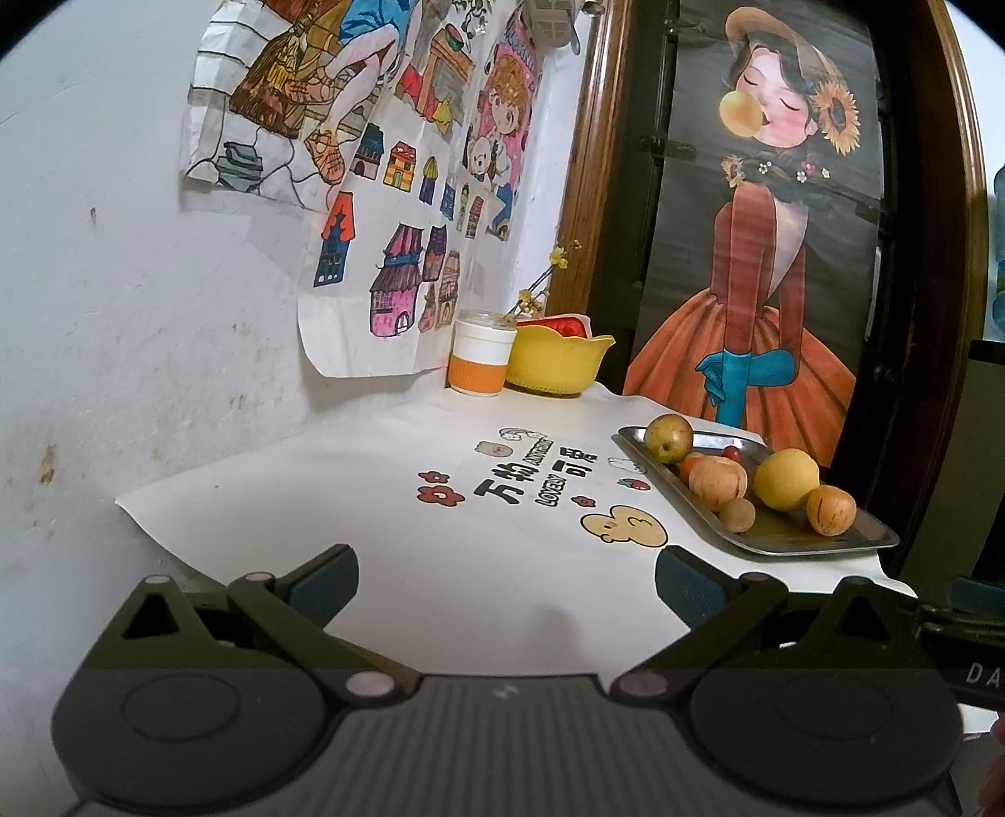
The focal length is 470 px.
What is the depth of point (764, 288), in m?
0.936
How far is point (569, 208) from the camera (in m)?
0.797
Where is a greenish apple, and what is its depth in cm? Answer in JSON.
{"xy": [668, 438], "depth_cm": 44.3}
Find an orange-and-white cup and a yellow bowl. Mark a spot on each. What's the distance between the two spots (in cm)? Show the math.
Orange-and-white cup: at (479, 354), depth ≈ 60.4 cm
Yellow bowl: at (559, 363), depth ≈ 66.8 cm
Gap across the image ≈ 11.3 cm
Depth gap = 66.8 - 60.4 = 6.4 cm
Distance = √(gap across the image² + depth gap²) = √(11.3² + 6.4²) = 13.0 cm
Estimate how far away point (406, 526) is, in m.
0.251
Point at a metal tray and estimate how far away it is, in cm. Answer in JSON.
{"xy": [867, 542], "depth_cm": 29.5}
